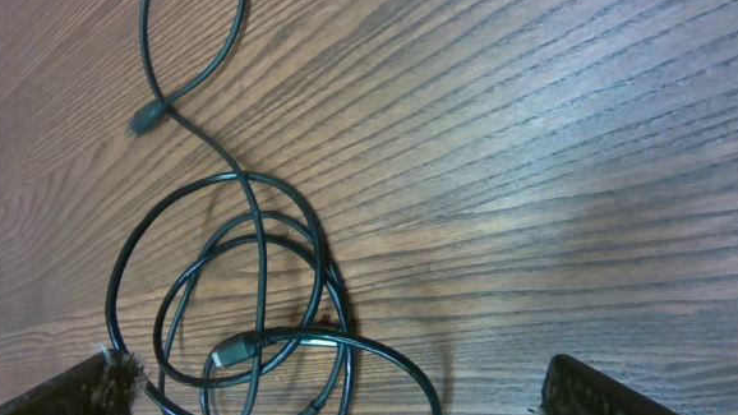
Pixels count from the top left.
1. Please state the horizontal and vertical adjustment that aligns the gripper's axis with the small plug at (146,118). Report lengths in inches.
Go 5.2 inches left and 0.8 inches up.
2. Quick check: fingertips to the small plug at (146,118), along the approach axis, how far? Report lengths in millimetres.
Looks like 203 millimetres.
